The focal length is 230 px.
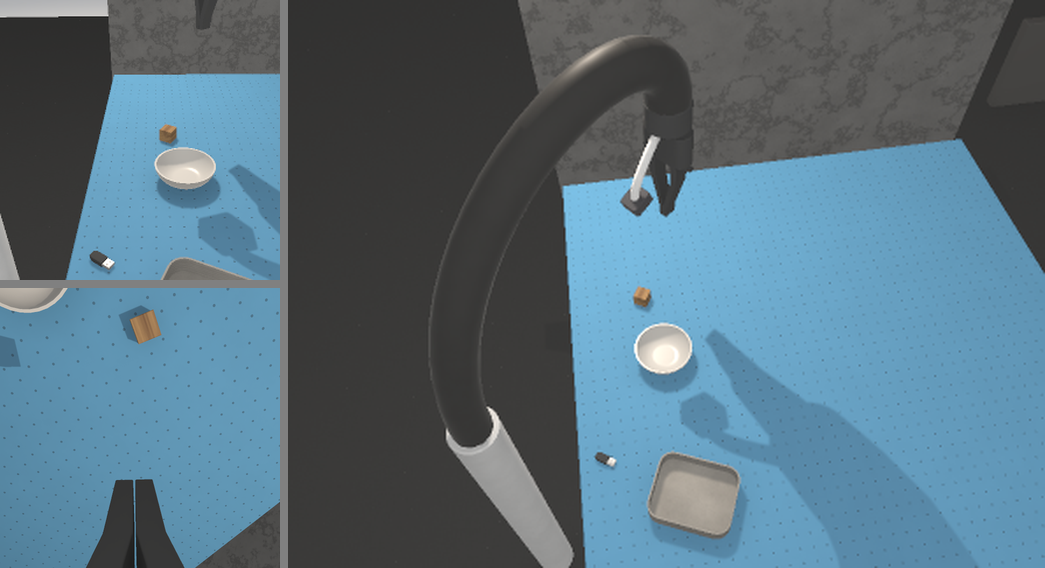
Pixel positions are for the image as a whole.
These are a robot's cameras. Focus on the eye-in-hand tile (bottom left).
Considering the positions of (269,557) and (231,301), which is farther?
(269,557)

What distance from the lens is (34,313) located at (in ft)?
0.83

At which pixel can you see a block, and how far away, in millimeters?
(145,326), 240 millimeters

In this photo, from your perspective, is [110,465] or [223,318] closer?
[223,318]

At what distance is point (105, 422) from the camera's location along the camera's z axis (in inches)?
12.15

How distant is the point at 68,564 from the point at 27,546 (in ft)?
0.26

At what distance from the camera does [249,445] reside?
0.33 metres

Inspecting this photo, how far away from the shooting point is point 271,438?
330mm

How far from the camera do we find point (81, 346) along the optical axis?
0.881 feet

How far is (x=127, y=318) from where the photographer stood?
10.20 inches

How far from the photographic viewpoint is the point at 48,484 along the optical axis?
0.34m

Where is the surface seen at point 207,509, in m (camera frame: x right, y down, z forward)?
(0.110, 0.133, 0.379)

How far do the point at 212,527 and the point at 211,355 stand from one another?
284 millimetres

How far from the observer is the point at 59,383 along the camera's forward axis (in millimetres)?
284

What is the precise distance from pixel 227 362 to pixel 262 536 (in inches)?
12.59

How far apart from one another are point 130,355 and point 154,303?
6.2cm

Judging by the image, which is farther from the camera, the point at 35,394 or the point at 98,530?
the point at 98,530

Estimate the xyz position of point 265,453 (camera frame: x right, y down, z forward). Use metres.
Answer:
(0.184, 0.037, 0.340)
